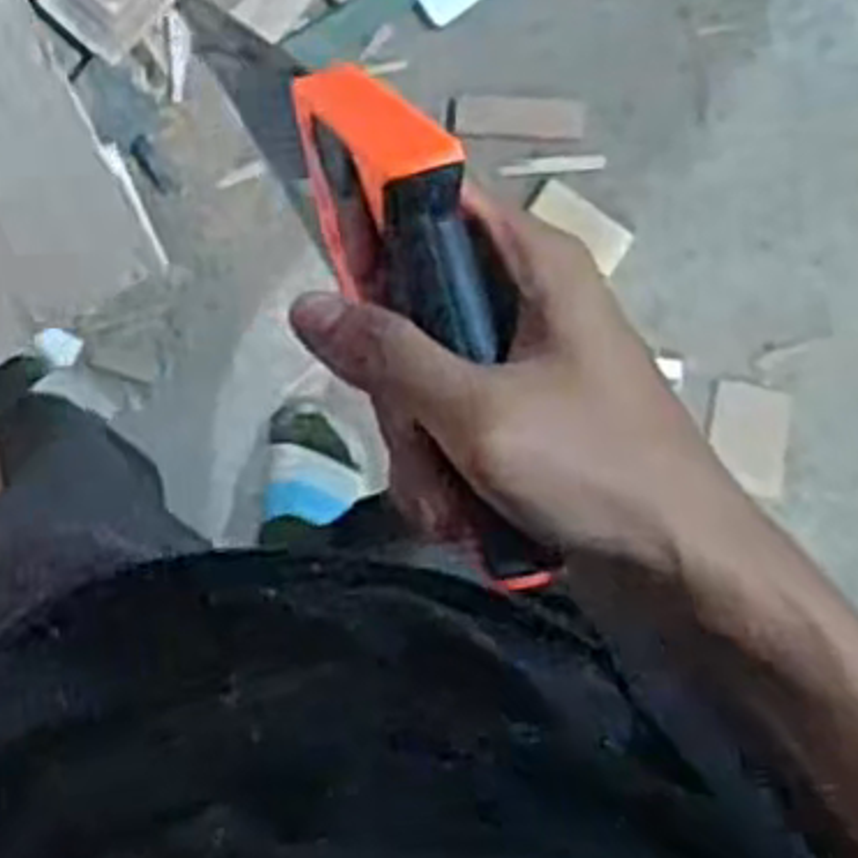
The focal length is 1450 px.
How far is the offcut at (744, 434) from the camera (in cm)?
146.0
